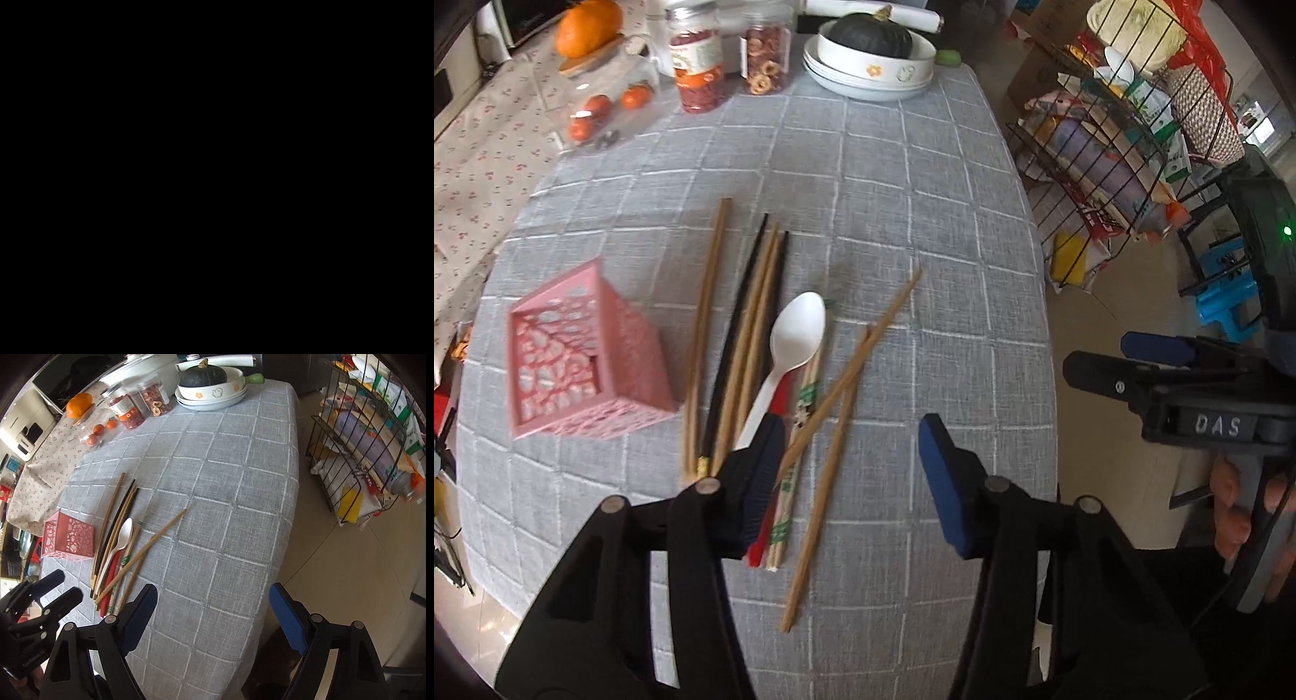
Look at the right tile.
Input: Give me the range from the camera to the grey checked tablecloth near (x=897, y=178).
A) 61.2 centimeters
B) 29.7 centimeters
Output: B
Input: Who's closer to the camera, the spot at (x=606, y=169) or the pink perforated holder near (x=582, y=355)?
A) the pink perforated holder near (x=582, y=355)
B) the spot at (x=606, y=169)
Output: A
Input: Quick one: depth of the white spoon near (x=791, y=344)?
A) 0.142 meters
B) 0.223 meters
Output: B
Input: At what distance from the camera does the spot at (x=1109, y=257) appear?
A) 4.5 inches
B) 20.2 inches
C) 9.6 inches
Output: B
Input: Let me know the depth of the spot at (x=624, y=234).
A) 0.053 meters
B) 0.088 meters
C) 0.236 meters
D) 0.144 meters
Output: C
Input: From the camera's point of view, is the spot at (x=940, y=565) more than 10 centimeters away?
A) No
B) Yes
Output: B
